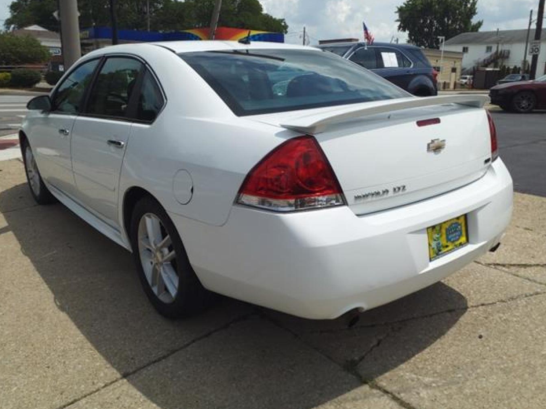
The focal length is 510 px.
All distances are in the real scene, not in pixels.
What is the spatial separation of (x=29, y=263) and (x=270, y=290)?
2508mm

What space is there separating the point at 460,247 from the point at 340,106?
95 cm

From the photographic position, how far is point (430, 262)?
2324 mm

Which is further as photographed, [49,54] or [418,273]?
[49,54]

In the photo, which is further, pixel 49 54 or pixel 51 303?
pixel 49 54

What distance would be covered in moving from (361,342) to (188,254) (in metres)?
1.01

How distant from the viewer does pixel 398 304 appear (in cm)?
303

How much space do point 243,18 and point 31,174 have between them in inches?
3031

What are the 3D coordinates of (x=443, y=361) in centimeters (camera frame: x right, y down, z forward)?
(83, 76, 247)

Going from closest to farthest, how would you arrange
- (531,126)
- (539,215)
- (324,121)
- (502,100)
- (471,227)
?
(324,121), (471,227), (539,215), (531,126), (502,100)

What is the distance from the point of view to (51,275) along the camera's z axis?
143 inches

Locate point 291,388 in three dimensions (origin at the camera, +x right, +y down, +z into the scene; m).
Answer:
(0.08, 0.84, 2.32)

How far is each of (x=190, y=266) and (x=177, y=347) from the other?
45 cm

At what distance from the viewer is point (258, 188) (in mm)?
2125

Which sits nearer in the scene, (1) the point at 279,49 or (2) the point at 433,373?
(2) the point at 433,373

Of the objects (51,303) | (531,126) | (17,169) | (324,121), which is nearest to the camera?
(324,121)

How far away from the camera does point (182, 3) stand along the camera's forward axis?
76268 millimetres

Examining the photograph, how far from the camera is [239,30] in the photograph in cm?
3672

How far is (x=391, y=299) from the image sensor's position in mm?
2271

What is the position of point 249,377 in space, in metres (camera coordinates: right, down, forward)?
(-0.11, 0.82, 2.41)

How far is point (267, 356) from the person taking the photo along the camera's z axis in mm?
2578

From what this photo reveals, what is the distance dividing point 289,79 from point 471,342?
178 centimetres

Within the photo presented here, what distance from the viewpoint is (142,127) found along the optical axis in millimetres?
2860
